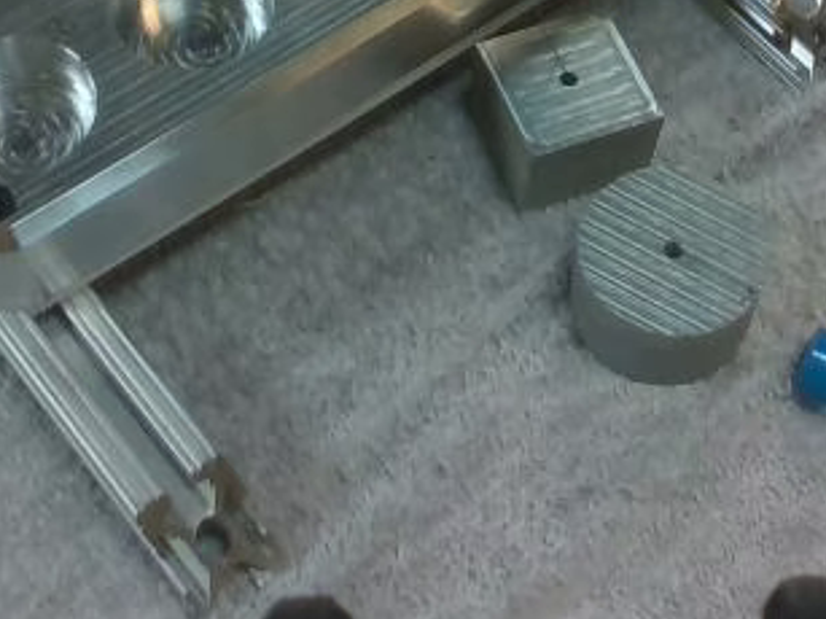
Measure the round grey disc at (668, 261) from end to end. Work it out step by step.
Real size: about 5.2 cm
Edges: (650, 380), (682, 175)
Size in pixels = sqrt((682 - 650)^2 + (380 - 175)^2) = 207 px
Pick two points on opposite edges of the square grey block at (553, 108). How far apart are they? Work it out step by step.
Real size: about 4.4 cm
Edges: (484, 140), (639, 71)
Size in pixels = sqrt((639 - 484)^2 + (140 - 71)^2) = 170 px
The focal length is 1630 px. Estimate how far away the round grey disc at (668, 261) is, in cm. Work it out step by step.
Depth = focal length * real size / size in pixels = 1630 * 5.2 / 207 = 40.9 cm
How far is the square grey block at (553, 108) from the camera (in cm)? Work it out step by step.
Depth = focal length * real size / size in pixels = 1630 * 4.4 / 170 = 42.2 cm
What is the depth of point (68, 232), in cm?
36.9
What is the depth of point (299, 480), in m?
0.391
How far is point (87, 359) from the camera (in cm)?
38.1
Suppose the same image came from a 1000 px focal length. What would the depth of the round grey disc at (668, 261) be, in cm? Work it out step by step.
Depth = focal length * real size / size in pixels = 1000 * 5.2 / 207 = 25.1 cm
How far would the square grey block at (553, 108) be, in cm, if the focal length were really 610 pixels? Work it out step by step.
Depth = focal length * real size / size in pixels = 610 * 4.4 / 170 = 15.8 cm
